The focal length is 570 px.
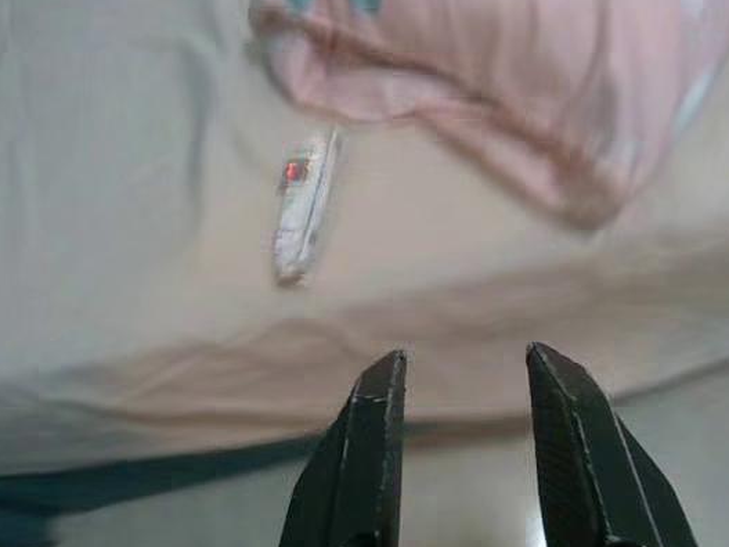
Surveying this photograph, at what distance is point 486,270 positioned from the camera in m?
0.45

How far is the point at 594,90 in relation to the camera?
0.42m

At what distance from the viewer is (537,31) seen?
44.0cm

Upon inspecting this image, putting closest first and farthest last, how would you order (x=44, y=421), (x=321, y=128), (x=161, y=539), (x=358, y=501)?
1. (x=358, y=501)
2. (x=44, y=421)
3. (x=321, y=128)
4. (x=161, y=539)

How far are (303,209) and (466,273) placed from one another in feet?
0.47

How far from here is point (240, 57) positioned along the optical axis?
600mm

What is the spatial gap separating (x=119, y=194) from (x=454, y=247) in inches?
11.77

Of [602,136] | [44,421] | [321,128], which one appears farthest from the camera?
[321,128]

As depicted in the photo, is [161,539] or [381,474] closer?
[381,474]

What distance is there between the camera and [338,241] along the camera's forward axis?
1.532 ft

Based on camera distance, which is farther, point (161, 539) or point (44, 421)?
point (161, 539)

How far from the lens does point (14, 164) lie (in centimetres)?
55.4

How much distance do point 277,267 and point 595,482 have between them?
15.77 inches

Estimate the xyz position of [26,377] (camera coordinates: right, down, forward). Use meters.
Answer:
(-0.255, 0.079, 0.442)

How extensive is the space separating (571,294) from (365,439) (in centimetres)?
42.3

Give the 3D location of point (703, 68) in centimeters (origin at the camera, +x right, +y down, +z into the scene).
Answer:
(26.3, -15.9, 43.3)

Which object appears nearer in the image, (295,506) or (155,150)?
(295,506)

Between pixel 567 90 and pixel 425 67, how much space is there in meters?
0.13

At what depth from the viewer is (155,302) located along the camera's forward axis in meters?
0.46

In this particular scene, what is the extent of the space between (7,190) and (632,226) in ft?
1.79

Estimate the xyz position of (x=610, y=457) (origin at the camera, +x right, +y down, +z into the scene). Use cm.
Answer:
(3.4, 2.5, 7.5)

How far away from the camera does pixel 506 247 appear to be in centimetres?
45.0

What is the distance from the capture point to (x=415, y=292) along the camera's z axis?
446mm
